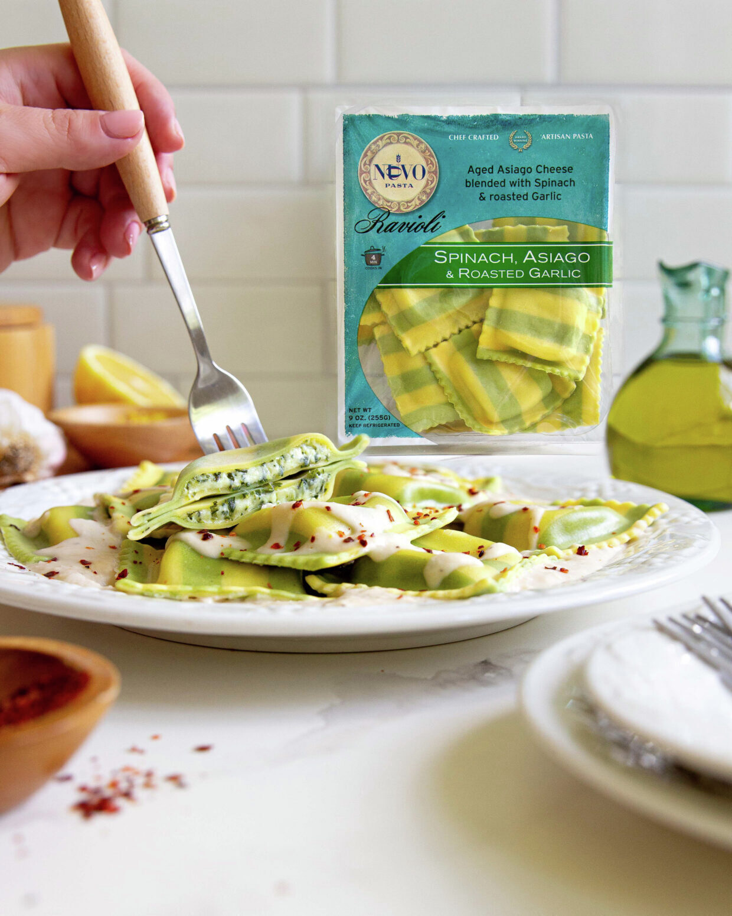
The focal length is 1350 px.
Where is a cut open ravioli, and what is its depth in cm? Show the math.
Position in the image: (246, 477)
Endpoints: (133, 517), (365, 437)
Size in pixels = sqrt((365 - 133)^2 + (517 - 437)^2) = 245 px
True size: about 10.0 cm
Distance = focal length * true size / size in pixels = 1350 * 10.0 / 245 = 55.1 cm
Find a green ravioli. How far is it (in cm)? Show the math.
Position in the image: (319, 531)
Endpoints: (176, 539), (454, 517)
Size in pixels = sqrt((454 - 176)^2 + (539 - 517)^2) = 279 px
True size: about 10.8 cm
Distance = focal length * true size / size in pixels = 1350 * 10.8 / 279 = 52.3 cm
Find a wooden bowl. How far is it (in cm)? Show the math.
Position in the image: (127, 433)
Endpoints: (48, 419), (197, 441)
Size in pixels = sqrt((197 - 48)^2 + (441 - 419)^2) = 151 px
True size: about 9.2 cm
Distance = focal length * true size / size in pixels = 1350 * 9.2 / 151 = 82.3 cm
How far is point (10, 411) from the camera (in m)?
0.789
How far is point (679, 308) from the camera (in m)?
0.743
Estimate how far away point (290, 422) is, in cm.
100.8
